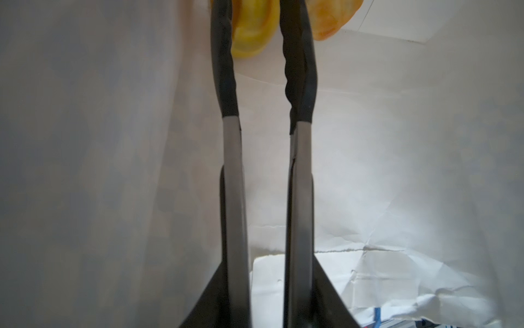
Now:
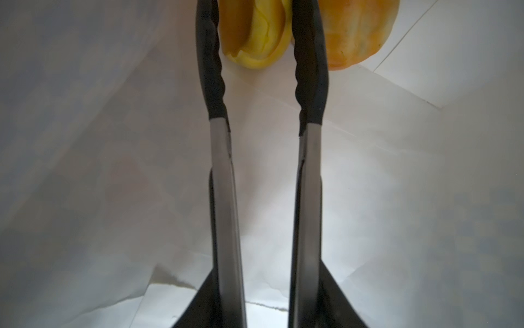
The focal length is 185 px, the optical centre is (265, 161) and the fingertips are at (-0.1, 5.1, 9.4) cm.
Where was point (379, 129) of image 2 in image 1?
[374, 79]
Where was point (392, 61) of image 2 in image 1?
[374, 13]
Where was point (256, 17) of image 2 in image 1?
out of view
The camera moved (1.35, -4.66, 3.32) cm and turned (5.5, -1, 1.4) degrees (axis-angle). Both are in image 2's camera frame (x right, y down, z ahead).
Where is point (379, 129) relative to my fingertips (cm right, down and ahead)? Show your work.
Match in image 1: (374, 79)
Lens distortion: small, but non-square pixels can throw off triangulation
Estimated depth ≈ 20.2 cm
Right of the camera ≈ 12.5 cm
Down from the camera ≈ -3.3 cm
From the fingertips = (right, down, depth) - fingertips = (12.5, -3.3, 20.2) - (-0.1, 5.1, 9.4) = (12.6, -8.4, 10.8) cm
Between the fingers? no
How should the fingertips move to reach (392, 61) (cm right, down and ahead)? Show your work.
Match in image 1: (374, 13)
Lens distortion: small, but non-square pixels can throw off triangulation
Estimated depth ≈ 18.7 cm
Right of the camera ≈ 12.9 cm
Down from the camera ≈ -9.5 cm
From the fingertips = (right, down, depth) - fingertips = (12.9, -9.5, 18.7) - (-0.1, 5.1, 9.4) = (13.0, -14.6, 9.3) cm
Between the fingers? no
